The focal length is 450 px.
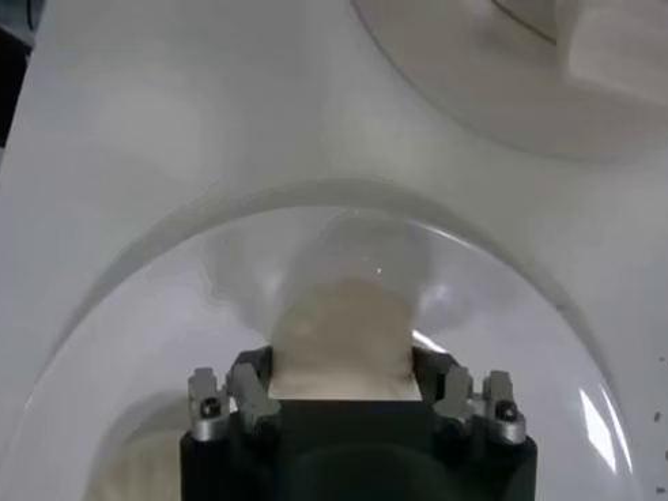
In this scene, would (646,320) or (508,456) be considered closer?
(508,456)

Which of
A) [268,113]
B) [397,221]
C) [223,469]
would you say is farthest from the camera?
[268,113]

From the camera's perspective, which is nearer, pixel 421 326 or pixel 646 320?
pixel 421 326

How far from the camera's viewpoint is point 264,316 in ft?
0.788

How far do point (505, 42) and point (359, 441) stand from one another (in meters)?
0.248

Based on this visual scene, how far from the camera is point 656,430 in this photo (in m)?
0.263

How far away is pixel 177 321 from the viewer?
231mm

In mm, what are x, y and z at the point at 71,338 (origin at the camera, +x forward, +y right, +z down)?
(216, -130, 43)

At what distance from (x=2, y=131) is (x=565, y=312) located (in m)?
0.825

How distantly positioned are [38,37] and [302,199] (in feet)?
0.605

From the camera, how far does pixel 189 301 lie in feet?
0.760

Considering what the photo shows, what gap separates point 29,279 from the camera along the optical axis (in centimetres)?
24.0

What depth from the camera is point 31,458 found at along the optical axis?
0.690 feet

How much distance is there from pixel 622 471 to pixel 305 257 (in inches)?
8.16

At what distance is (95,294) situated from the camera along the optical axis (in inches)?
9.54

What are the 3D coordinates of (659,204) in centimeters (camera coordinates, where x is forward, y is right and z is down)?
(28.0, 20.2, -2.8)

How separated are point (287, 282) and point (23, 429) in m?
0.146

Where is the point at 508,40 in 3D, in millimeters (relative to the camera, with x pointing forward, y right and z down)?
(273, 106, -128)

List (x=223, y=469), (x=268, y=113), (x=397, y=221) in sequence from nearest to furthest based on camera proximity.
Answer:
(x=223, y=469), (x=397, y=221), (x=268, y=113)

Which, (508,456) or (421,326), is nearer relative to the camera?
(508,456)

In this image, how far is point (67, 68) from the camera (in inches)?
10.14

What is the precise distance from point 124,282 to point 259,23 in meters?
0.174

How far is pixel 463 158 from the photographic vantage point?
27.3 centimetres
